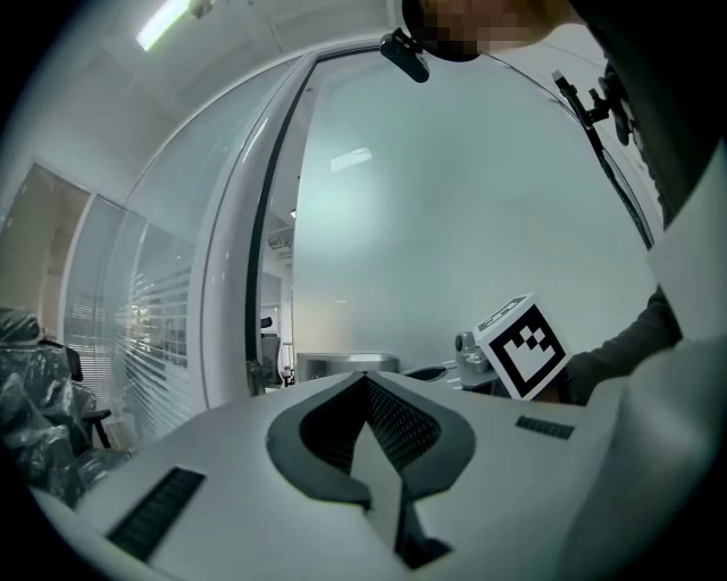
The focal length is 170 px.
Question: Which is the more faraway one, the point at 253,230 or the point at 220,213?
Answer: the point at 253,230

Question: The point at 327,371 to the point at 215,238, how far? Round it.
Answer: approx. 24 cm

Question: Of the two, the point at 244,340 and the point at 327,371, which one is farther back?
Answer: the point at 327,371

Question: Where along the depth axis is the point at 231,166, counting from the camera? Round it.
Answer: approx. 19 cm

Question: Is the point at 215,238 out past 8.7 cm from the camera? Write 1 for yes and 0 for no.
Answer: 1

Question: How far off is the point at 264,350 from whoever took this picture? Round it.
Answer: approx. 168 cm

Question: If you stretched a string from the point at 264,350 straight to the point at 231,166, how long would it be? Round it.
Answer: approx. 195 cm

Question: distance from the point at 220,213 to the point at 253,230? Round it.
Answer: approx. 5 cm

